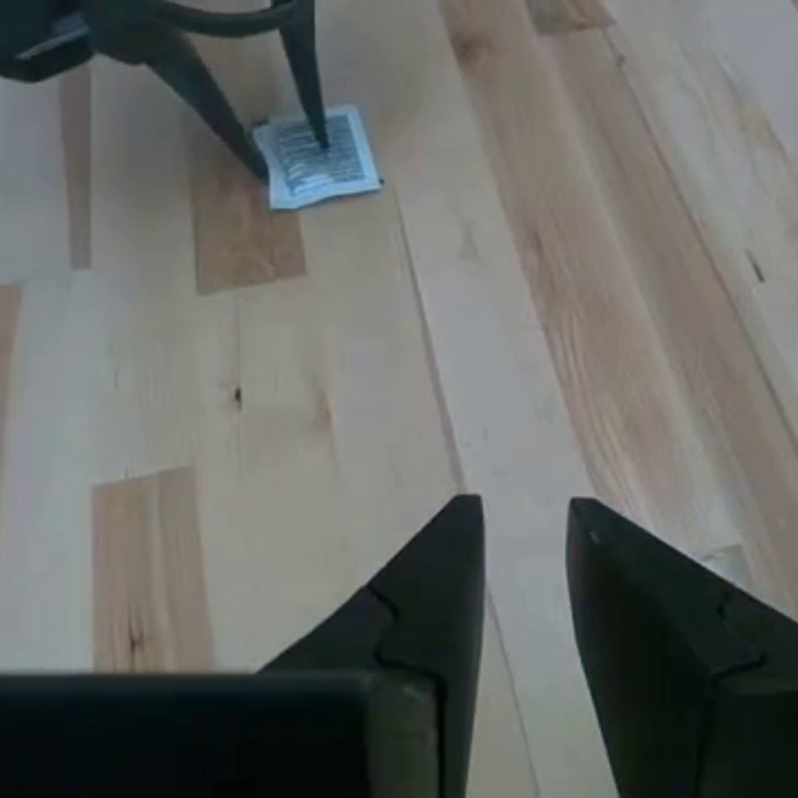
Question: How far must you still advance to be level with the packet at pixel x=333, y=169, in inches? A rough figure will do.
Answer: 10

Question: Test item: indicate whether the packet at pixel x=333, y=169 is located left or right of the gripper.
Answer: left

